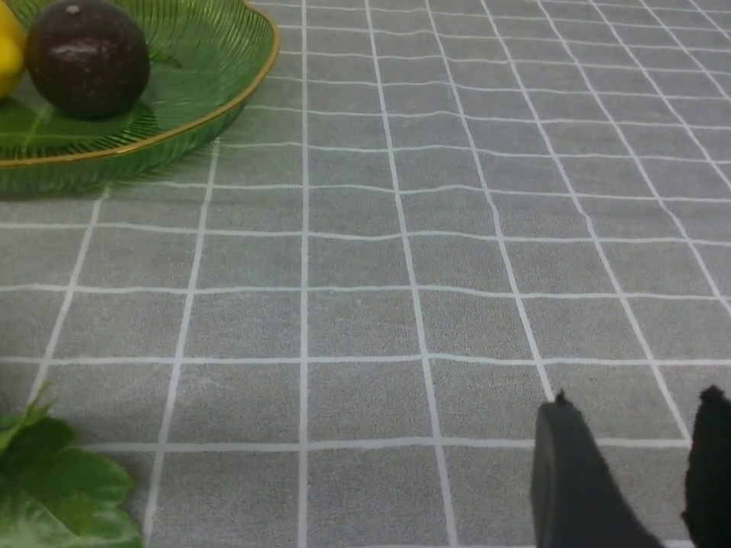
What depth would a depth sensor at the camera report for point (380, 366), in inches? Answer in JSON. -> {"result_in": 10.7}
Less than 10 inches between the lens and point (362, 24)? Answer in JSON. -> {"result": false}
What's the distance from my viewpoint to point (151, 224), in inches? Answer in JSON. -> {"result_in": 12.8}
nearer the camera? point (13, 58) or point (247, 308)
Answer in JSON. -> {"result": "point (247, 308)"}
Point (151, 224) and point (4, 49): distance, in inches? Answer in JSON. -> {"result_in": 5.2}
Is point (422, 275) less than 9 inches from the camera? Answer in JSON. -> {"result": false}
